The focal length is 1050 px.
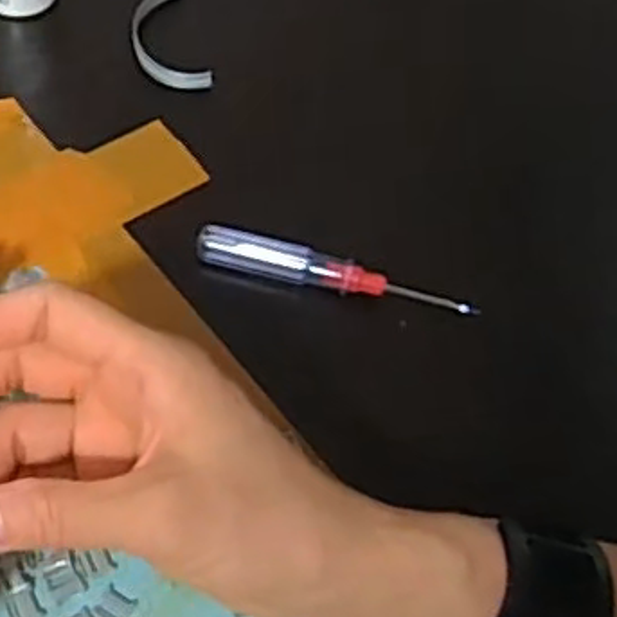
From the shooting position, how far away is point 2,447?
0.32 metres

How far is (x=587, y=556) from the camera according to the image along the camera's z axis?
0.33m

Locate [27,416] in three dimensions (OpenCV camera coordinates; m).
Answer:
(-0.089, 0.034, 0.328)

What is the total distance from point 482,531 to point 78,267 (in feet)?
0.70

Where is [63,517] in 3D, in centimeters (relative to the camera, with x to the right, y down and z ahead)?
(-6.9, 5.9, 28.9)

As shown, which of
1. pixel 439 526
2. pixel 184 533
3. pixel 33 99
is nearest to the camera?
pixel 184 533

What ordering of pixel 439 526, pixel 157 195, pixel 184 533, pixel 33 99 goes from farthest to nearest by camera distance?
1. pixel 33 99
2. pixel 157 195
3. pixel 439 526
4. pixel 184 533

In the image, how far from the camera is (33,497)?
0.29m

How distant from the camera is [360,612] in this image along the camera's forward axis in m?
0.31

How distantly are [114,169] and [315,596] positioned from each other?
0.24m

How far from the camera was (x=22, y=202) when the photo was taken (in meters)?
0.46

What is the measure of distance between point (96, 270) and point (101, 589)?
5.57 inches

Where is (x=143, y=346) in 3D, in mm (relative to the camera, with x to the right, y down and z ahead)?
(-48, 11, 306)

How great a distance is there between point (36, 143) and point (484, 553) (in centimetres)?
27.8

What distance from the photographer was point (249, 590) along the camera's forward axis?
29.6cm

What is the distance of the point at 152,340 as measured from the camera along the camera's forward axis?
30.7cm

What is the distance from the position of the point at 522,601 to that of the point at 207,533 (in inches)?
4.11

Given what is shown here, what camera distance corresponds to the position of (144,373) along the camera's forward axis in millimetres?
305

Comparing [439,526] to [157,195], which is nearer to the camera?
[439,526]

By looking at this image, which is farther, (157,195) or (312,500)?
(157,195)

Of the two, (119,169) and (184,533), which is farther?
(119,169)

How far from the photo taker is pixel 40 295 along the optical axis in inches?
12.03

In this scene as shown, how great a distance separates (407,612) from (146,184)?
0.23 meters
